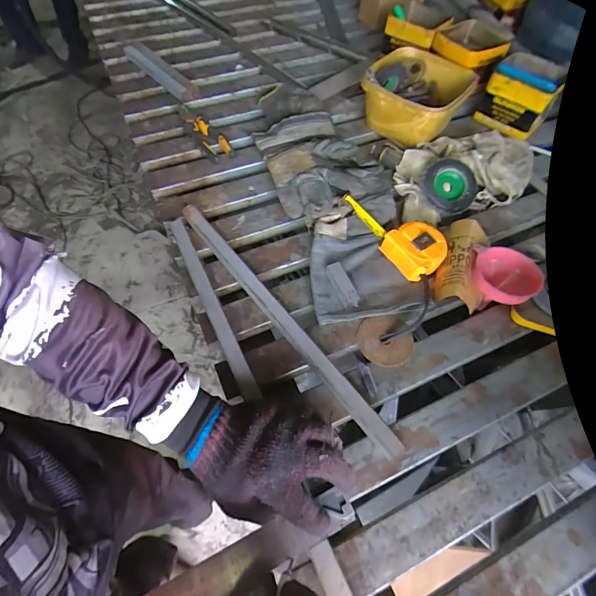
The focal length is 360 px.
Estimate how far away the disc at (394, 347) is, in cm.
47.6
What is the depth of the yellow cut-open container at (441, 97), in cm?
68.8
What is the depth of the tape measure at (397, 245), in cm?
54.8
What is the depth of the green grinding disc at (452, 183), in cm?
60.4
